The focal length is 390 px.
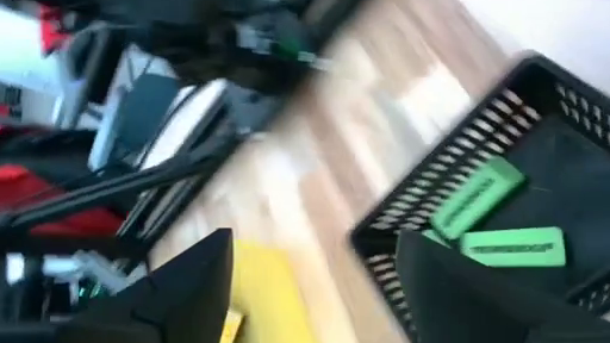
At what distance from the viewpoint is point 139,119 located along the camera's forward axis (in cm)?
106.9

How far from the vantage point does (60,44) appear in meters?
0.934

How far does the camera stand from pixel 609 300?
7.24 inches

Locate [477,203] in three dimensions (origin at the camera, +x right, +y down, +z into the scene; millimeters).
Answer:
(108, 20, 250)

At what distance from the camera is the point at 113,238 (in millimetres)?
559

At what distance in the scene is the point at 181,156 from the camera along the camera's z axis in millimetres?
473

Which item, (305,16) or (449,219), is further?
(305,16)

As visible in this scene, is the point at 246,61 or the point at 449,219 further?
the point at 246,61

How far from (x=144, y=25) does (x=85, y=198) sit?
25.5 centimetres

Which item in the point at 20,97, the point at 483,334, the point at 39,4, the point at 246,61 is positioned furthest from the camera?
the point at 20,97

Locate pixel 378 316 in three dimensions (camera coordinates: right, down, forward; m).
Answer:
(0.057, 0.114, 0.305)

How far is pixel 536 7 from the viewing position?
0.855 feet

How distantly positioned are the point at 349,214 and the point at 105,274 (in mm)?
397

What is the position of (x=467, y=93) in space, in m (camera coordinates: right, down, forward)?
(0.115, -0.055, 0.284)

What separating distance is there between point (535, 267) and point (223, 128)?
349 mm

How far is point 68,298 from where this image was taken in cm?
68.1

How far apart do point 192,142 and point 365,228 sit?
312 millimetres

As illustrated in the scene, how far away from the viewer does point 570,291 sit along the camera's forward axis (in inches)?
8.66

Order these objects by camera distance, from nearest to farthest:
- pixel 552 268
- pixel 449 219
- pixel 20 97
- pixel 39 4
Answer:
pixel 552 268
pixel 449 219
pixel 39 4
pixel 20 97

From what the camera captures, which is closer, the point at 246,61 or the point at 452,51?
the point at 452,51

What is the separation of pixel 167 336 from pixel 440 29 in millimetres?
309

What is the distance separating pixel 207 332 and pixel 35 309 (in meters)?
0.732

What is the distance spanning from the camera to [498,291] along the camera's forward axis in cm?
7.0
